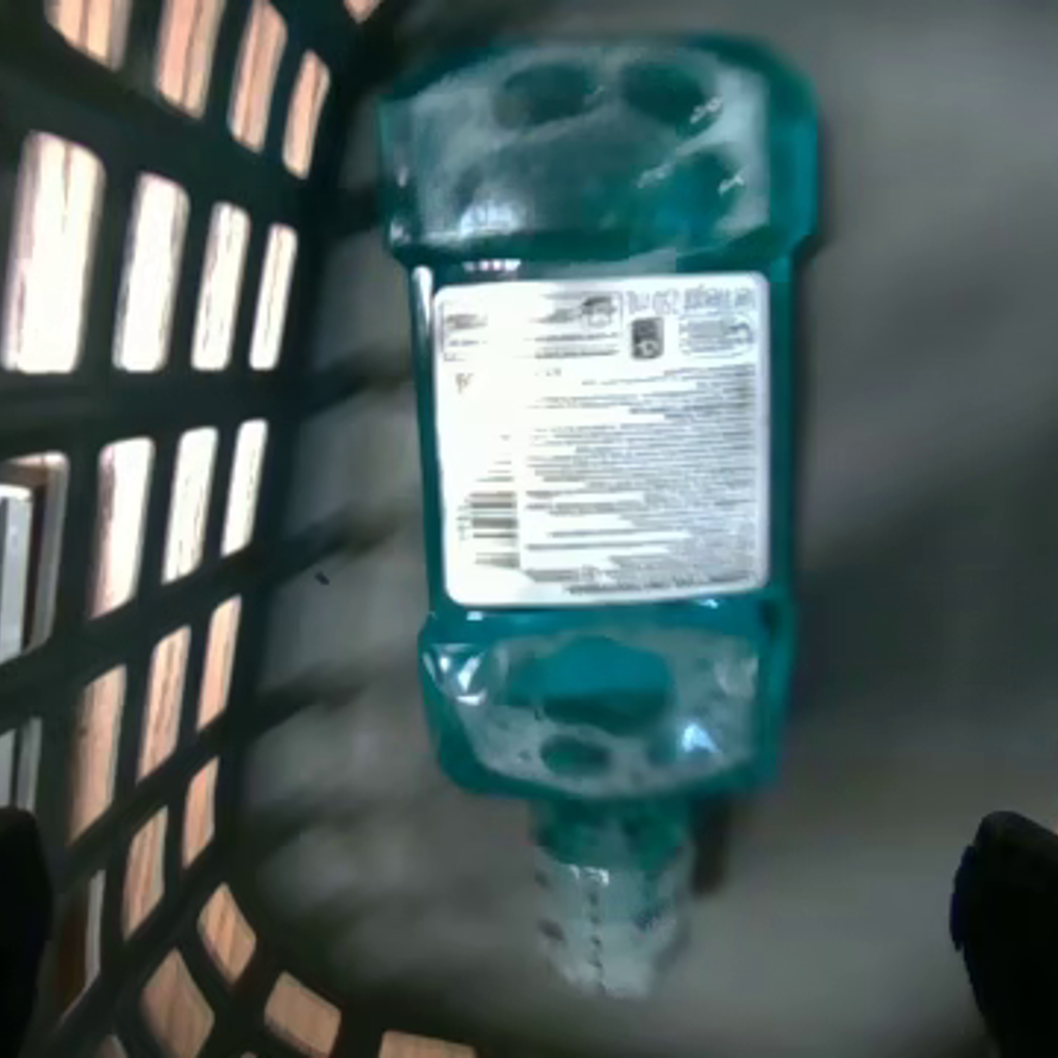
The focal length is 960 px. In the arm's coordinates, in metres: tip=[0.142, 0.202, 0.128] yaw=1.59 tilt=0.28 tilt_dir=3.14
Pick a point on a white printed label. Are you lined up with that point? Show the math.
White printed label: at (601, 371)
Where the gripper would land: (487, 608)
Offset right in the picture ≈ 0.022 m
Offset up in the picture ≈ 0.048 m
Picture right, in the arm's axes = (cos(yaw), sin(yaw)) = (cos(1.59), sin(1.59)) = (-0.019, 1.000)
Picture up, in the arm's axes = (-sin(yaw), cos(yaw)) = (-1.000, -0.019)
Move = offset right × picture right + offset up × picture up = 0.022 × (-0.019, 1.000) + 0.048 × (-1.000, -0.019) = (-0.048, 0.021) m
Goal = tip + move = (0.142, 0.202) + (-0.048, 0.021) = (0.094, 0.223) m
Distance to move = √((-0.048)² + 0.021²) = 0.052 m
Lined up (within 0.02 m)? 0.052 ≥ 0.02, so no
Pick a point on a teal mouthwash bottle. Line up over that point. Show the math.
Teal mouthwash bottle: at (595, 163)
Where the gripper would land: (487, 608)
Offset right in the picture ≈ 0.020 m
Offset up in the picture ≈ 0.087 m
Picture right, in the arm's axes = (cos(yaw), sin(yaw)) = (cos(1.59), sin(1.59)) = (-0.019, 1.000)
Picture up, in the arm's axes = (-sin(yaw), cos(yaw)) = (-1.000, -0.019)
Move = offset right × picture right + offset up × picture up = 0.020 × (-0.019, 1.000) + 0.087 × (-1.000, -0.019) = (-0.087, 0.018) m
Goal = tip + move = (0.142, 0.202) + (-0.087, 0.018) = (0.055, 0.220) m
Distance to move = √((-0.087)² + 0.018²) = 0.089 m
Already lined up (within 0.02 m)? 0.089 ≥ 0.02, so no
